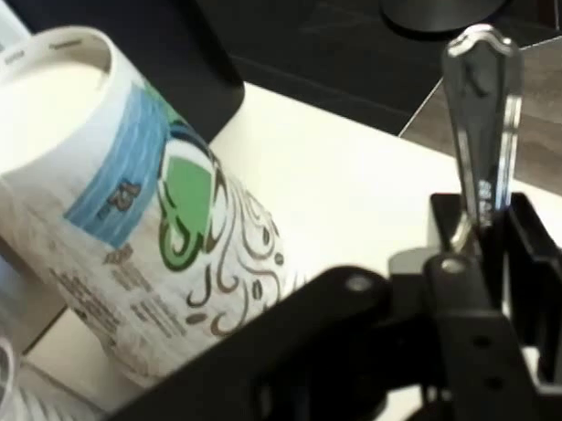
measured depth of the upturned cup = 21 cm
measured depth of the silvery handle = 16 cm
the silvery handle overall length = 5 cm
